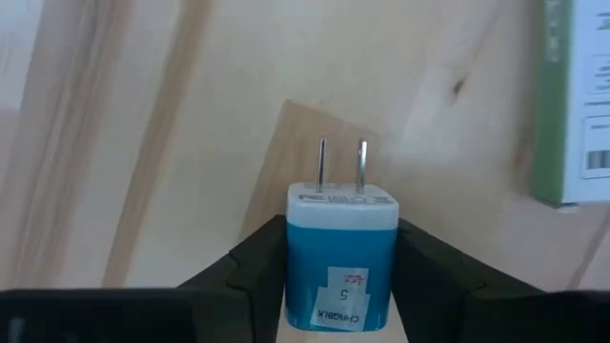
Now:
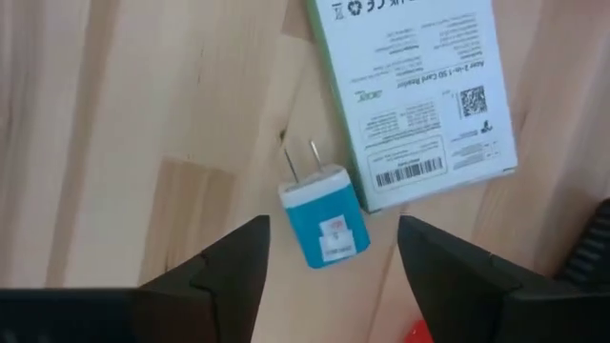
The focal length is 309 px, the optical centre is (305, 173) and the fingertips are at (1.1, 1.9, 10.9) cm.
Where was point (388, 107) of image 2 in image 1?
out of view
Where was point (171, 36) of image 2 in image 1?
out of view
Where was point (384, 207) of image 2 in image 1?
[585, 202]
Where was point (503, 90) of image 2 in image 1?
out of view
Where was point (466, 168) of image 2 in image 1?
out of view
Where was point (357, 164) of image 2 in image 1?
[566, 127]
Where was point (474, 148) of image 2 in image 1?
out of view
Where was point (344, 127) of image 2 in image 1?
[564, 69]
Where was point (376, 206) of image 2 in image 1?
[572, 198]
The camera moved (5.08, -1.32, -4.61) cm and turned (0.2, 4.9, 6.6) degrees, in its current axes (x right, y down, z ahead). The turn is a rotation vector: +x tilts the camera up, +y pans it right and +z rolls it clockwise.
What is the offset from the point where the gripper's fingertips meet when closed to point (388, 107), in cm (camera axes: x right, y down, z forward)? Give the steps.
In image 1: out of view, so can't triangulate
Depth ≈ 14.8 cm
Right of the camera = (x - centre x) · depth / focal length = (388 - 305) · 14.8 / 309 = 4.0 cm
Down from the camera = (y - centre y) · depth / focal length = (107 - 173) · 14.8 / 309 = -3.2 cm
From the fingertips = (right, down, depth) - fingertips = (4.0, -3.2, 14.8) - (1.1, 1.9, 10.9) = (2.9, -5.1, 3.9) cm
Is that point where the fingertips would close? no
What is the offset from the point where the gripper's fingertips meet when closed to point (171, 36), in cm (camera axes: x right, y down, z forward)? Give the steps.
In image 1: out of view, so can't triangulate
Depth ≈ 14.7 cm
Right of the camera = (x - centre x) · depth / focal length = (171 - 305) · 14.7 / 309 = -6.4 cm
Down from the camera = (y - centre y) · depth / focal length = (36 - 173) · 14.7 / 309 = -6.5 cm
From the fingertips = (right, down, depth) - fingertips = (-6.4, -6.5, 14.7) - (1.1, 1.9, 10.9) = (-7.5, -8.4, 3.8) cm
Is that point where the fingertips would close? no
